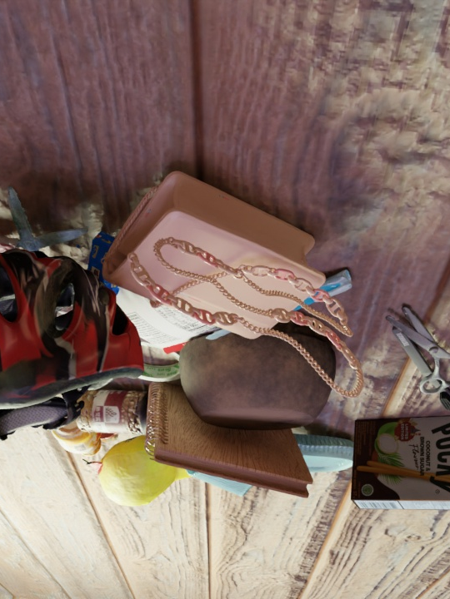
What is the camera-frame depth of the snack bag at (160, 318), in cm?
74.5
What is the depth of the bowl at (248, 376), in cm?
78.9
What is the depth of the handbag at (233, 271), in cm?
59.5
